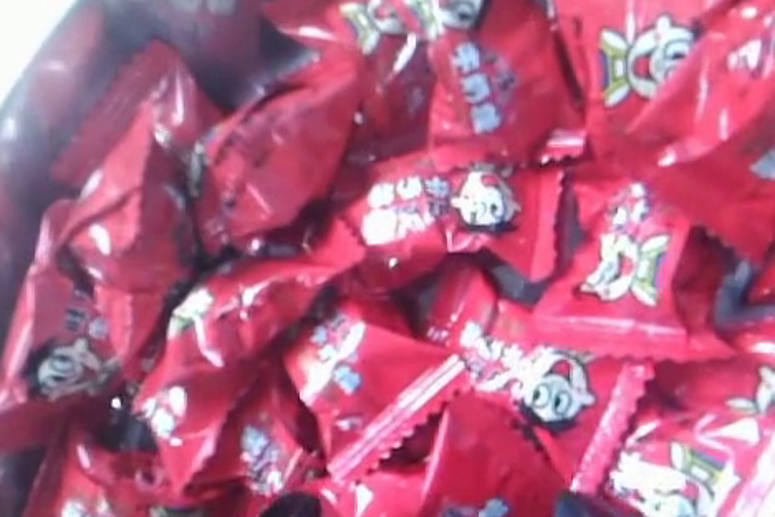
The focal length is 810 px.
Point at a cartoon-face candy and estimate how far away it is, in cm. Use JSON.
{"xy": [640, 63], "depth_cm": 12.1}
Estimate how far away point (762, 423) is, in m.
0.121
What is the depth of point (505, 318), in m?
0.136
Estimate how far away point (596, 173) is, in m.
0.133
